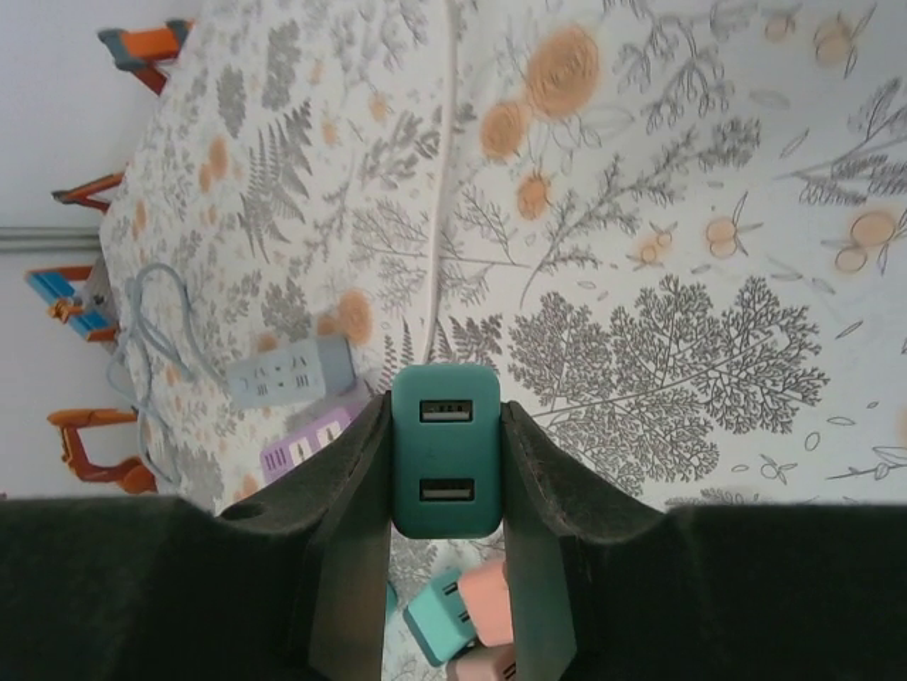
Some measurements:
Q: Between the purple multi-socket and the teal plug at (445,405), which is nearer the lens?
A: the teal plug
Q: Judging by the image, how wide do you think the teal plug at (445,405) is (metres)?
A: about 0.02 m
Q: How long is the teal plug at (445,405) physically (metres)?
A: about 0.04 m
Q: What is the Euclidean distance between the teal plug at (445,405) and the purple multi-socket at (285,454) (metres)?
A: about 0.35 m
